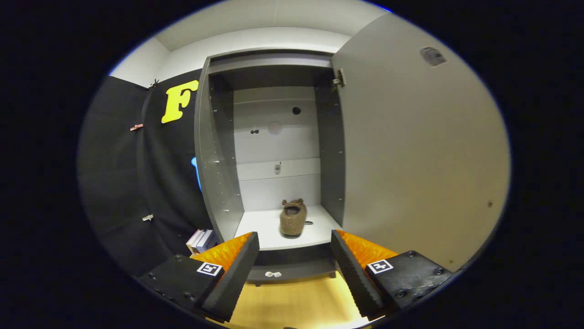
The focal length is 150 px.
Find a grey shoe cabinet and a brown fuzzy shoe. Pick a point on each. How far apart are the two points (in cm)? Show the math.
Grey shoe cabinet: pixel (219, 151), depth ≈ 40.1 cm
Brown fuzzy shoe: pixel (293, 218), depth ≈ 42.4 cm
Offset in the image plane ≈ 31.6 cm
Depth offset = 42.4 - 40.1 = 2.3 cm
Distance = √(offset in the image plane² + depth offset²) = √(31.6² + 2.3²) = 31.7 cm
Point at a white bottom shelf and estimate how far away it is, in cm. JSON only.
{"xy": [260, 228], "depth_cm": 46.1}
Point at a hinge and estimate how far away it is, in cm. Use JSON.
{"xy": [338, 80], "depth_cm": 32.3}
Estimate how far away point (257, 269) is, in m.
0.435
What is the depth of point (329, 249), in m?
0.548
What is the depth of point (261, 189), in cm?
60.0
